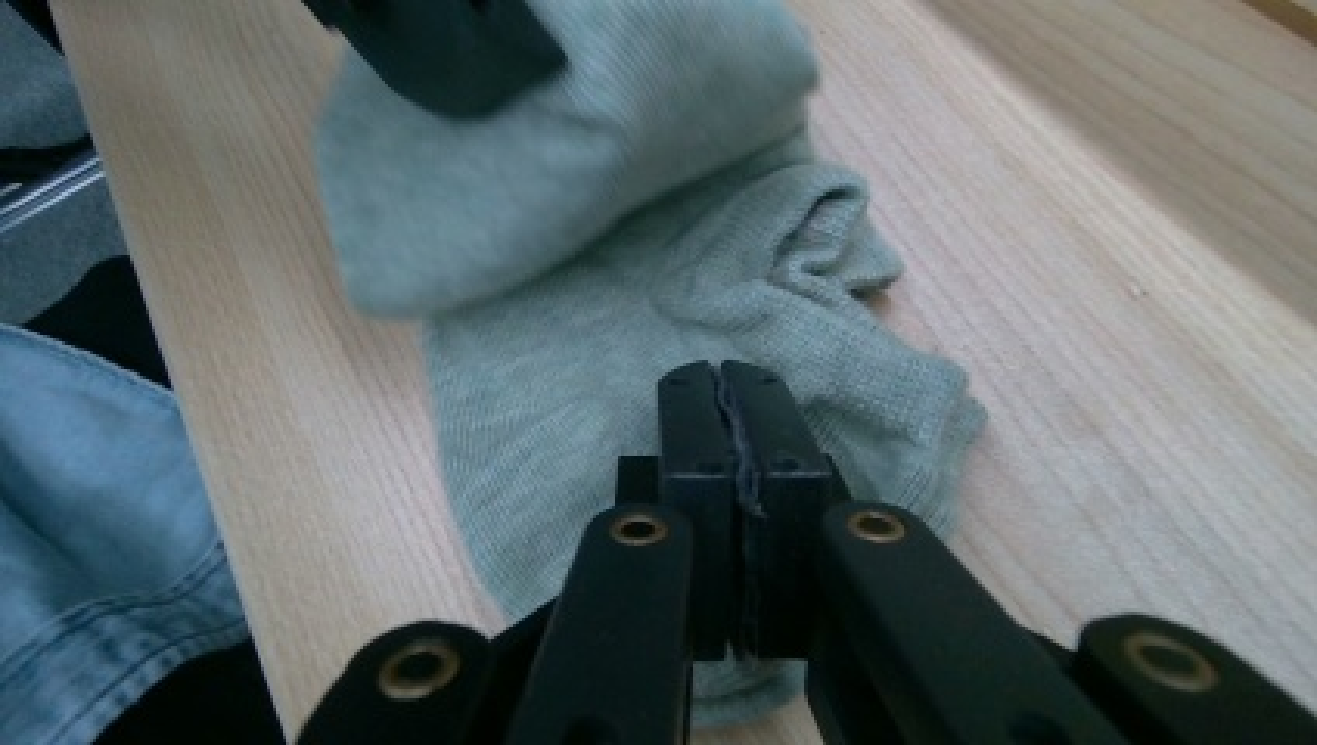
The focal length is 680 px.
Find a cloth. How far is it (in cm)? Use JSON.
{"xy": [650, 166], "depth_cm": 10.8}
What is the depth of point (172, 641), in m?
0.17
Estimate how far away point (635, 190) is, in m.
0.11
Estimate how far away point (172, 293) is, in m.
0.15
